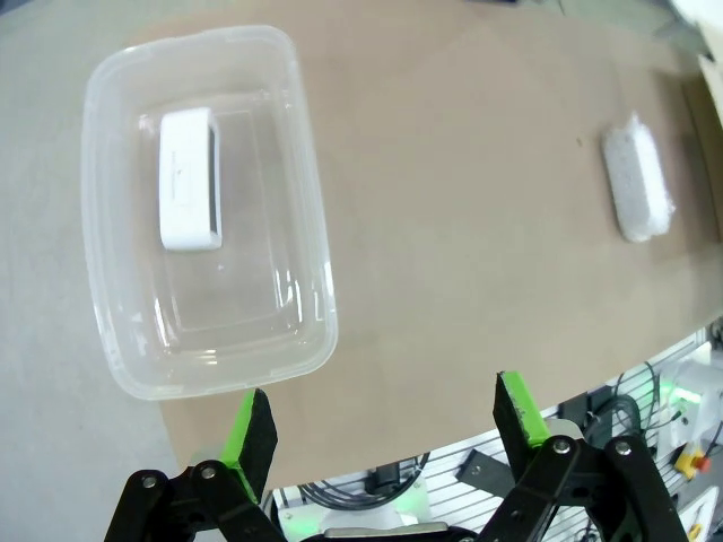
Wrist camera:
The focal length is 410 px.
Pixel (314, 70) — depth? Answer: 44.6cm
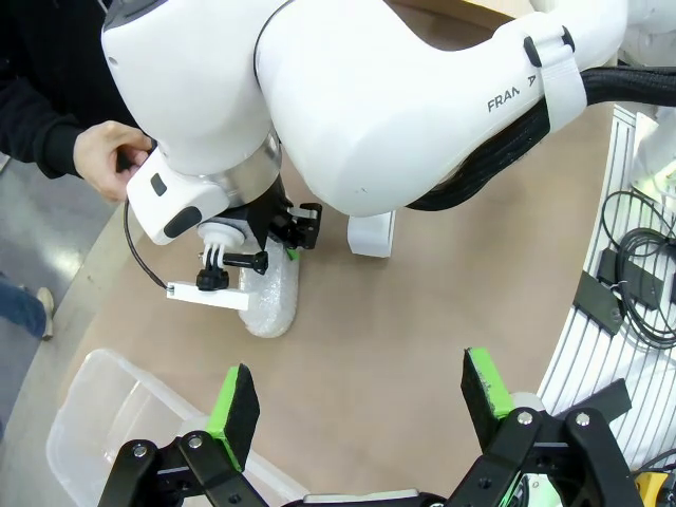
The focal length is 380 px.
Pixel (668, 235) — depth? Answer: 55.3cm
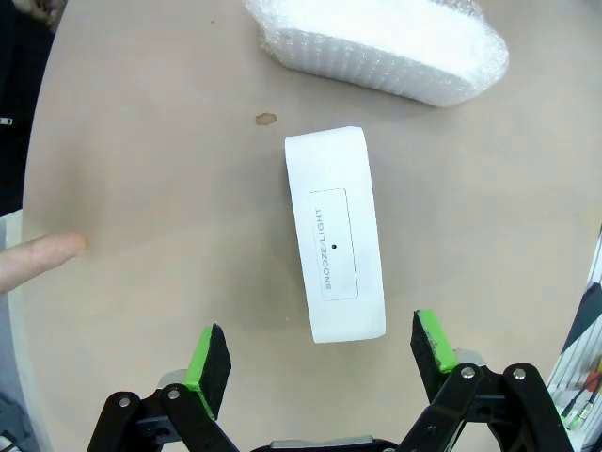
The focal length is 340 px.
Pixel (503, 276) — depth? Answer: 26.9cm
